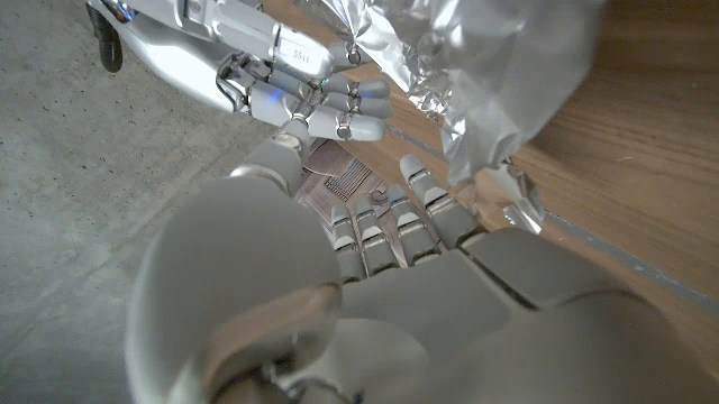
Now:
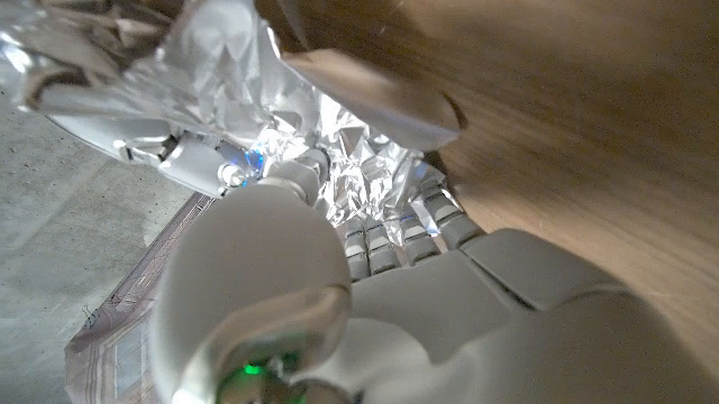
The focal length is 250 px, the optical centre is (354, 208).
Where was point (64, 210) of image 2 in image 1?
[166, 207]
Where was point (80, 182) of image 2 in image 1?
[180, 184]
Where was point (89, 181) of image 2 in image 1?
[186, 184]
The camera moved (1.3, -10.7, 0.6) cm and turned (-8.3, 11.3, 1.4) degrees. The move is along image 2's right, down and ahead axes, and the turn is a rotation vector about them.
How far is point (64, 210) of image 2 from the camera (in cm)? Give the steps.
Same point in image 1: (166, 207)
Lens distortion: small
With the camera's turn undone = (166, 207) rotated by (8.3, -11.3, -1.4) degrees = (71, 173)
Disparity in y = 173 - 210 = -37 px
Pixels from centre = 173 - 208 = -35 px
Depth = (focal length * move down - pixels from centre * move ahead) / disparity = (250 * (-10.7) - (-35) * 0.6) / (-37) = (-2675 - (-21)) / (-37) = -2654 / (-37) = 71.7 cm
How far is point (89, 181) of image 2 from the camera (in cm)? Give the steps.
Same point in image 1: (186, 184)
Lens distortion: small
With the camera's turn undone = (186, 184) rotated by (8.3, -11.3, -1.4) degrees = (95, 144)
Disparity in y = 144 - 181 = -37 px
Pixels from centre = 144 - 208 = -64 px
Depth = (focal length * move down - pixels from centre * move ahead) / disparity = (250 * (-10.7) - (-64) * 0.6) / (-37) = (-2675 - (-38.4)) / (-37) = -2636.6 / (-37) = 71.3 cm
